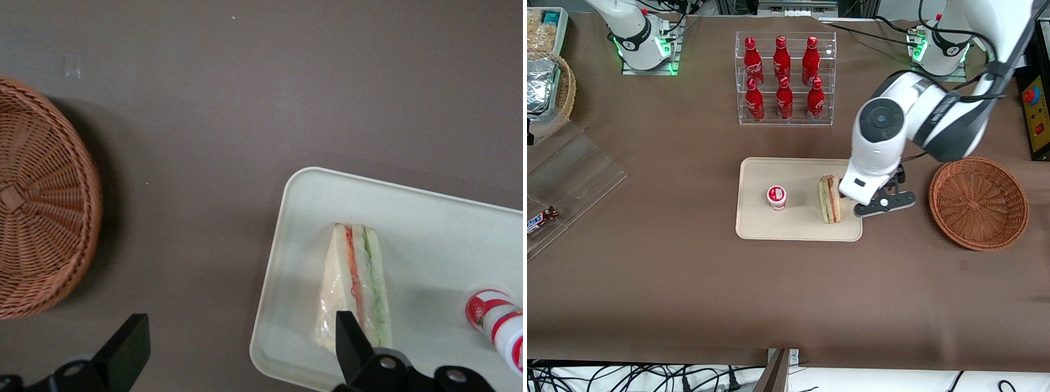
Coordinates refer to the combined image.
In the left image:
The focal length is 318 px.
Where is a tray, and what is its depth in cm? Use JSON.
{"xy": [441, 236], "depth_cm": 35.2}
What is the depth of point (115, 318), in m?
0.426
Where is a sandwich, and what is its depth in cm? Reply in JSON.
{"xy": [357, 285], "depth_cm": 30.0}
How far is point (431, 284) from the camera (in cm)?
35.9
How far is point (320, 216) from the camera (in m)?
0.369
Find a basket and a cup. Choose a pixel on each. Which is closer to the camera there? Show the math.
Basket: at (40, 200), depth ≈ 41.1 cm
Cup: at (498, 319), depth ≈ 29.6 cm
Compare the depths: 29.6 < 41.1
Closer: cup
